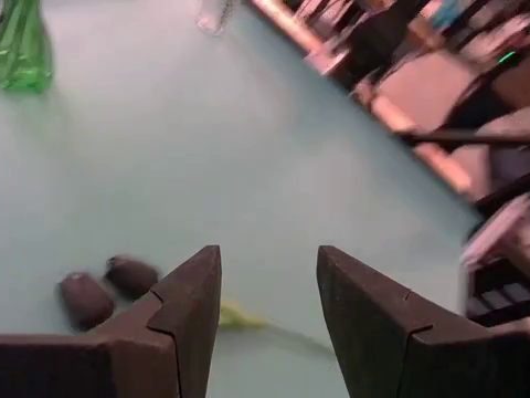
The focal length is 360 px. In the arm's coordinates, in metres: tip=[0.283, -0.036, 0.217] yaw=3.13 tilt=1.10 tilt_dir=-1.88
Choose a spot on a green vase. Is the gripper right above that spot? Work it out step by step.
Green vase: at (16, 55)
Spot straight below the gripper: (105, 391)
Offset right in the picture ≈ -0.156 m
Offset up in the picture ≈ 0.263 m
Picture right, in the arm's axes = (cos(yaw), sin(yaw)) = (cos(3.13), sin(3.13)) = (-1.000, 0.012)
Picture up, in the arm's axes = (-sin(yaw), cos(yaw)) = (-0.012, -1.000)
Move = offset right * picture right + offset up * picture up = -0.156 * (-1.000, 0.012) + 0.263 * (-0.012, -1.000) = (0.153, -0.265) m
Target = tip + move = (0.283, -0.036) + (0.153, -0.265) = (0.436, -0.301) m
Length of the move = sqrt(0.153^2 + (-0.265)^2) = 0.306 m
Lined up (within 0.02 m)? 0.306 >= 0.02, so no
